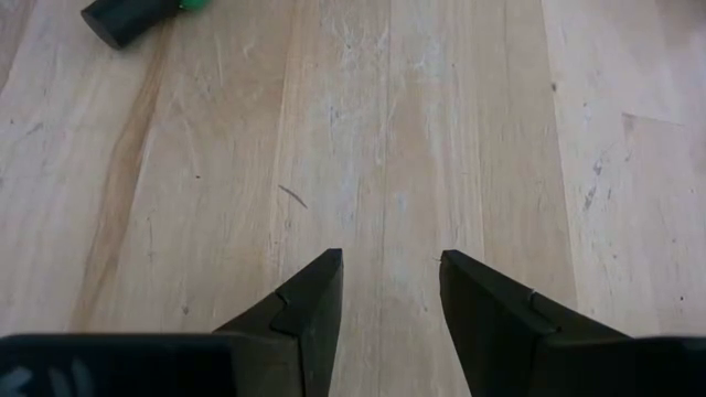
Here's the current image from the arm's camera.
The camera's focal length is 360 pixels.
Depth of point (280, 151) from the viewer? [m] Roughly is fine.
0.14 m.
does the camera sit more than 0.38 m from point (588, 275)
No.
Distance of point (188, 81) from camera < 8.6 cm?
No.
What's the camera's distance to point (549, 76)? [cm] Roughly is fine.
19 cm.
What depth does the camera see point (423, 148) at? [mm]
160 mm.
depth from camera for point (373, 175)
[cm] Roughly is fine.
15 cm.
